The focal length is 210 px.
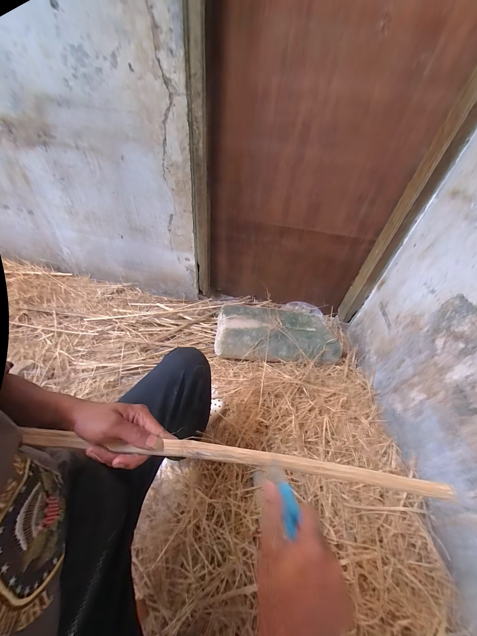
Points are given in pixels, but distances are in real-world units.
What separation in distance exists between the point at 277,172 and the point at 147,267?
850 mm

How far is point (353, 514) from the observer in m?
0.586

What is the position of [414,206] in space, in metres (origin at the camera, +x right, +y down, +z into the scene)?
(0.696, -0.440, 0.852)

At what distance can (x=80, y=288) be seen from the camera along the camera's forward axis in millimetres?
1317

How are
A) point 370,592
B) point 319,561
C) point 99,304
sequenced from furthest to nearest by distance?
1. point 99,304
2. point 370,592
3. point 319,561

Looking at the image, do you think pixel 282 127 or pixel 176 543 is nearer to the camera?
pixel 176 543

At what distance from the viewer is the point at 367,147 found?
0.865 metres

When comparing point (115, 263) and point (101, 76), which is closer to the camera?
point (101, 76)

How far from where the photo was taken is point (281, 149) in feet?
2.816

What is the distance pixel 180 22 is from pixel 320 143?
0.585 m

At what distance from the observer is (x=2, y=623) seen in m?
0.201

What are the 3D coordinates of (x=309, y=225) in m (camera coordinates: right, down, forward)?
(0.338, -0.440, 1.027)

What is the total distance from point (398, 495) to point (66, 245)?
1.839m

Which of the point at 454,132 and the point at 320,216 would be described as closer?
the point at 454,132

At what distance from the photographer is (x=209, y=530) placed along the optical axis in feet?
1.960

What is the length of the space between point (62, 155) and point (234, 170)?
75.9 centimetres

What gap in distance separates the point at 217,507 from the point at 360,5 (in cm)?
146.3

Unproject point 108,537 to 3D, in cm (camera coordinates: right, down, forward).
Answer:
(-19.6, 33.0, 32.3)

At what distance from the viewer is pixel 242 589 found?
1.739 ft

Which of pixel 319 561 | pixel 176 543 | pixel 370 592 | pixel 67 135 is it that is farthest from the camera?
pixel 67 135

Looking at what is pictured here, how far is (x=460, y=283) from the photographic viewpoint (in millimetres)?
615

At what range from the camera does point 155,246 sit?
3.787 feet

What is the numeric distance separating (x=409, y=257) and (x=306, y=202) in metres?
0.483
